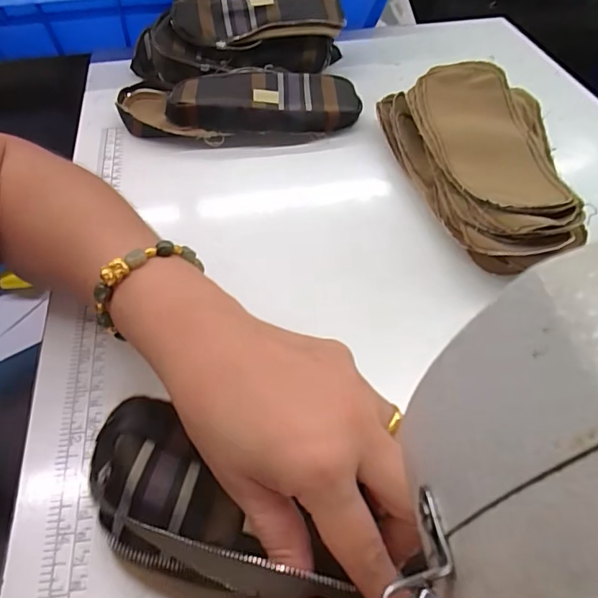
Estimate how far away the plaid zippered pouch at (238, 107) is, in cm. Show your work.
Edge pixels: (120, 115), (359, 95)
True span: about 24.0 cm
Span in the image = sqrt((359 - 120)^2 + (115 - 95)^2) = 240 px
Focal length: about 480 px
Distance = focal length * true span / span in the image = 480 * 24.0 / 240 = 48.0 cm
